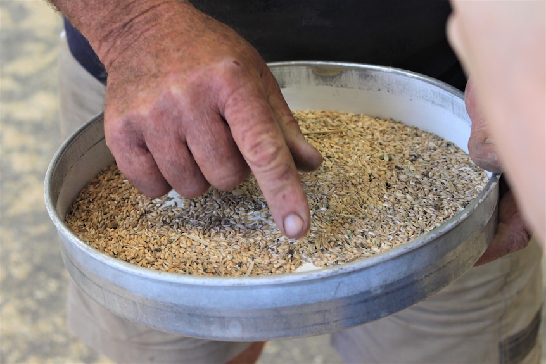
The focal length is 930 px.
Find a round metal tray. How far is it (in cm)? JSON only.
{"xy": [289, 290], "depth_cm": 56.2}
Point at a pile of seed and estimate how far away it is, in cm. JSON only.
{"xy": [339, 193], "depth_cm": 69.1}
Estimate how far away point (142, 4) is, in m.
0.667
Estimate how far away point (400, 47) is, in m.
0.832
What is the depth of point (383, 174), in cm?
71.2
